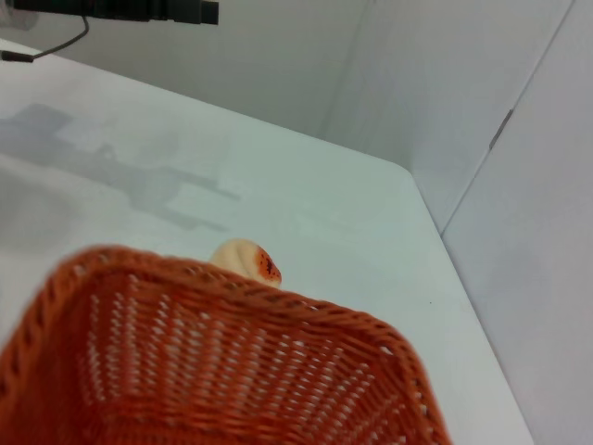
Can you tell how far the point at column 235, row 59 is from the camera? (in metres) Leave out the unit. 0.909
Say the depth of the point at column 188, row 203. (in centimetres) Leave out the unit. 55.0
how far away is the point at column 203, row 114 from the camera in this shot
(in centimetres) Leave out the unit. 74.4
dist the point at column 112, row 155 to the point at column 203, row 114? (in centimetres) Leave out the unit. 19.4
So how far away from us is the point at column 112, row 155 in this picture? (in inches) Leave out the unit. 22.7
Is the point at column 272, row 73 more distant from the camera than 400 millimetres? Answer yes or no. yes
